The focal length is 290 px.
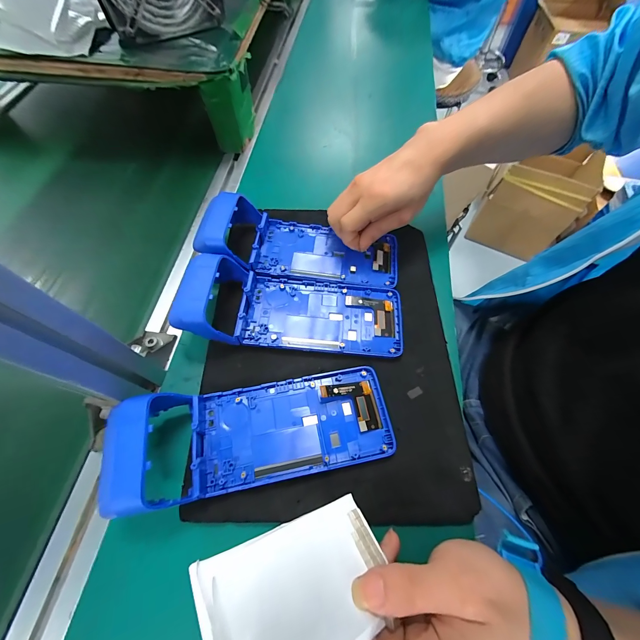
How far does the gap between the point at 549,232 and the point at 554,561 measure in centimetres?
124.4

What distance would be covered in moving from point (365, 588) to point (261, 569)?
0.210ft

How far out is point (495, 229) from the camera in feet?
4.11

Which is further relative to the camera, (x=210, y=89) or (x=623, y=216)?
(x=210, y=89)

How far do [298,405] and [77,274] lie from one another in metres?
0.38

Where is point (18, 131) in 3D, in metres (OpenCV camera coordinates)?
(-0.553, -0.346, 0.530)

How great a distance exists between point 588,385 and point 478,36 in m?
1.24

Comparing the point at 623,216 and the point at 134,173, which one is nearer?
the point at 623,216

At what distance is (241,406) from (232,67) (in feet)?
1.36

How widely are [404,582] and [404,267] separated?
28.3 cm

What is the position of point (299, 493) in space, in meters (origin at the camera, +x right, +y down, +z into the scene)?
(-0.017, 0.144, 0.239)

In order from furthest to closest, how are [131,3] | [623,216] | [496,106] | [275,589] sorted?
[131,3], [496,106], [623,216], [275,589]

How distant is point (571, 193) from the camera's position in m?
1.03

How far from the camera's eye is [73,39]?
38.2 cm

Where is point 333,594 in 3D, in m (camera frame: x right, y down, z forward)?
(0.008, 0.160, 0.169)

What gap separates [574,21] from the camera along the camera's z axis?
1718 mm

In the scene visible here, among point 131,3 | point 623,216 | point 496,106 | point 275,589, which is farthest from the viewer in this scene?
point 131,3

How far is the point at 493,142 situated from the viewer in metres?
0.32

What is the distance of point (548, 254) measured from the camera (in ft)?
1.06

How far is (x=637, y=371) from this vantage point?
0.709 ft

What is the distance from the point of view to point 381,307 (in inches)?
12.44

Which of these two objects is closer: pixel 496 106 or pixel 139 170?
pixel 496 106

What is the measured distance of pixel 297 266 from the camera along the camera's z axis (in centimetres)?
33.8
